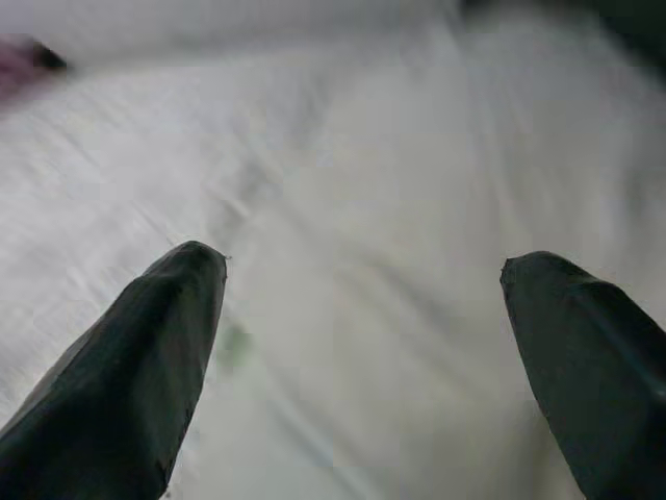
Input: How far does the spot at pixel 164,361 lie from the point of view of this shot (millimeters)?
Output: 68 millimeters
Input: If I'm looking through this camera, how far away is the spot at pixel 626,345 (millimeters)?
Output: 63 millimeters
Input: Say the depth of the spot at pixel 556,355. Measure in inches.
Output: 3.2 inches
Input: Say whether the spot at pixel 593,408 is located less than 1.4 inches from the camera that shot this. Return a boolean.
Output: False
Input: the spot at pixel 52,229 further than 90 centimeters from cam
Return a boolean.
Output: False
